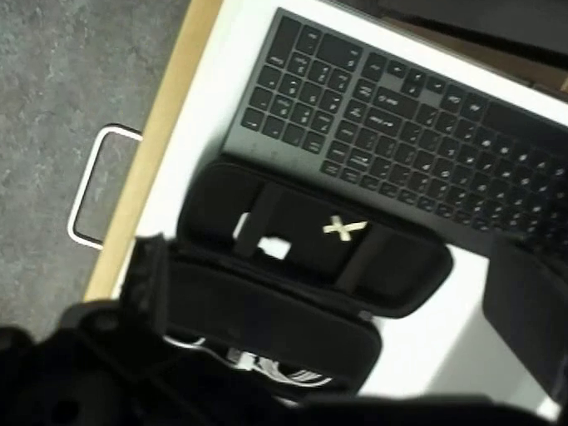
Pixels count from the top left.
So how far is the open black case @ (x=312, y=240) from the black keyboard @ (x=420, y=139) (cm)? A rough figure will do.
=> 13 centimetres
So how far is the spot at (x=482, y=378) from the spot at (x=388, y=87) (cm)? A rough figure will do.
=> 30 centimetres
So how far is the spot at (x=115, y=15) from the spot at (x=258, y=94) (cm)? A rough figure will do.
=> 77 centimetres
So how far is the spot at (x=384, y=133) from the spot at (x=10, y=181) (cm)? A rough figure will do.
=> 97 centimetres
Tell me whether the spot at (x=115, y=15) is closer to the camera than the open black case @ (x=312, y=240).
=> no
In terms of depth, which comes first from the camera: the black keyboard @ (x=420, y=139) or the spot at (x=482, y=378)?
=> the black keyboard @ (x=420, y=139)
